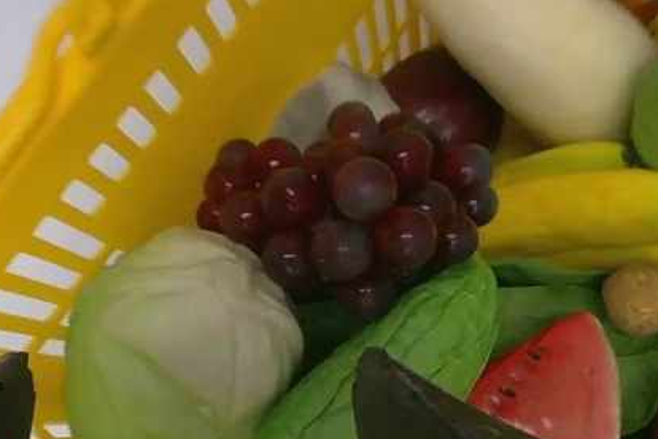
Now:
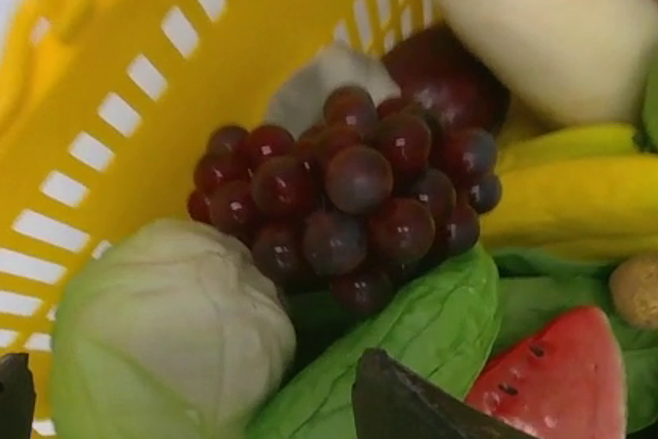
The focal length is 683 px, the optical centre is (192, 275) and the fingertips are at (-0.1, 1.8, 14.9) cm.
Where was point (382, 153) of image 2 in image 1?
[386, 163]
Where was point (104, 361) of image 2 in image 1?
[122, 361]
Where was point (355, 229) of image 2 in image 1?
[361, 236]
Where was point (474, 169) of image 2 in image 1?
[472, 181]
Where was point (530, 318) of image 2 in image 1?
[526, 325]
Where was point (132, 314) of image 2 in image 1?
[149, 314]
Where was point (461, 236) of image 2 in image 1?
[461, 245]
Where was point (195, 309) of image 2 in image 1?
[208, 310]
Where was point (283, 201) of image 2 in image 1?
[292, 209]
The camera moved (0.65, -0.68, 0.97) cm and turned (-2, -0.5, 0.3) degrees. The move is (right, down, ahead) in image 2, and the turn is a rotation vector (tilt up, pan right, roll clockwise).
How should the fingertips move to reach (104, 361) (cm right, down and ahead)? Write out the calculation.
In image 1: (122, 361)
Lens distortion: small
Without the rotation = (122, 361) rotated by (2, 0.5, -0.3) degrees = (129, 337)
Shift in x = 129 - 104 = 25 px
Pixels from centre = 129 - 192 = -63 px
Depth = (focal length * move right - pixels from centre * move ahead) / shift = (683 * 0.65 - (-63) * 0.97) / 25 = (443.95 - (-61.11)) / 25 = 505.06 / 25 = 20.2 cm
Right of the camera = (x - centre x) * depth / focal length = (104 - 192) * 20.2 / 683 = -2.6 cm
Down from the camera = (y - centre y) * depth / focal length = (361 - 275) * 20.2 / 683 = 2.5 cm
From the fingertips = (right, down, depth) - fingertips = (-2.6, 2.5, 20.2) - (-0.1, 1.8, 14.9) = (-2.5, 0.7, 5.3) cm
Would closing now pinch that exact spot? no
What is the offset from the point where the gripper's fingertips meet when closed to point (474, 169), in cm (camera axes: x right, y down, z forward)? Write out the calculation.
In image 1: (472, 181)
Lens distortion: small
Without the rotation = (472, 181) rotated by (2, 0.5, -0.3) degrees = (480, 155)
Shift in y = 155 - 169 = -14 px
Pixels from centre = 155 - 275 = -120 px
Depth = (focal length * move down - pixels from centre * move ahead) / shift = (683 * (-0.68) - (-120) * 0.97) / (-14) = (-464.44 - (-116.4)) / (-14) = -348.04 / (-14) = 24.9 cm
Right of the camera = (x - centre x) * depth / focal length = (474 - 192) * 24.9 / 683 = 10.3 cm
Down from the camera = (y - centre y) * depth / focal length = (169 - 275) * 24.9 / 683 = -3.9 cm
From the fingertips = (right, down, depth) - fingertips = (10.3, -3.9, 24.9) - (-0.1, 1.8, 14.9) = (10.4, -5.7, 10.0) cm
Would closing now pinch that exact spot? no
